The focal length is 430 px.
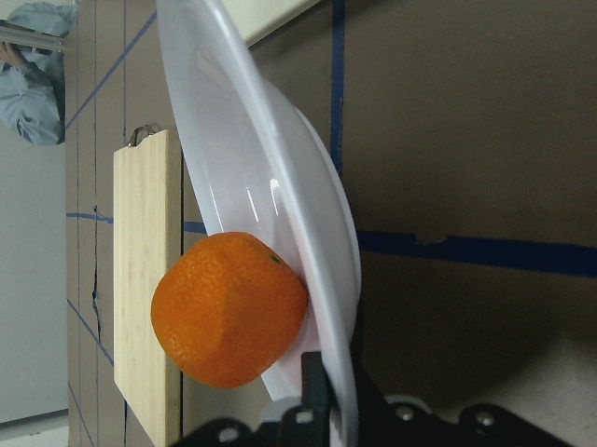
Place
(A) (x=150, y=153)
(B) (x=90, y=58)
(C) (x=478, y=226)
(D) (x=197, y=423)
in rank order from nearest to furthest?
(C) (x=478, y=226)
(D) (x=197, y=423)
(A) (x=150, y=153)
(B) (x=90, y=58)

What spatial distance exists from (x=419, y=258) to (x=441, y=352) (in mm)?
39

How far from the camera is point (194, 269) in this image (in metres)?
0.172

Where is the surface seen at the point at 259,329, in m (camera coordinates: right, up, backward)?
(-0.017, -0.042, -0.168)

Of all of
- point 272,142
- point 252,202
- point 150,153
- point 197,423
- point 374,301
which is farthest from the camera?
point 150,153

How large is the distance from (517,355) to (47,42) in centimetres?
133.7

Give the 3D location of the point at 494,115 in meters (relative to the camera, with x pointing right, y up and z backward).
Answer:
(0.068, 0.038, -0.153)

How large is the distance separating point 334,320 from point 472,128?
3.71 inches

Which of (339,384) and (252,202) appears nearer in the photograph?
(339,384)

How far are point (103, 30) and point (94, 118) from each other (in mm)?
160

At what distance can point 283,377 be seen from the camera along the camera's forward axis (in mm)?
208

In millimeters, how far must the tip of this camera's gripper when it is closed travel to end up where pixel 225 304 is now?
50

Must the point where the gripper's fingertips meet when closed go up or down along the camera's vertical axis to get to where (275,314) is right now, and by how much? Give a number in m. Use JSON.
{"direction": "up", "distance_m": 0.023}

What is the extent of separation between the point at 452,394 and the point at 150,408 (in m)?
0.397

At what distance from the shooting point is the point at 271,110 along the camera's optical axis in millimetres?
109

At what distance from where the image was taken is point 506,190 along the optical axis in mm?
150

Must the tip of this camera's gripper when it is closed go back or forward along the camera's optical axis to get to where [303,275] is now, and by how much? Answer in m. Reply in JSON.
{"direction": "forward", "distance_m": 0.036}

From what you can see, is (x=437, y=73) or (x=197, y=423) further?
(x=197, y=423)

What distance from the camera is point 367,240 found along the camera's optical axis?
0.684ft

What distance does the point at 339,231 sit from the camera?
0.481 ft

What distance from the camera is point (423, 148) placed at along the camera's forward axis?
0.588 ft

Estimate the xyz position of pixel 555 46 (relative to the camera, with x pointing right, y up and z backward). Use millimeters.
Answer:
(80, 55, -136)

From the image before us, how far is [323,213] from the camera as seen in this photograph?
136 millimetres

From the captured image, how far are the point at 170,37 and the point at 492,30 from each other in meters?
0.142

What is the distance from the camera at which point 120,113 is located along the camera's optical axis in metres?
0.631

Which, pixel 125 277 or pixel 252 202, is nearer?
pixel 252 202

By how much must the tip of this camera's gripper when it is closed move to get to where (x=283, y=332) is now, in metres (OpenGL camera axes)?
(-0.019, 0.014, -0.015)
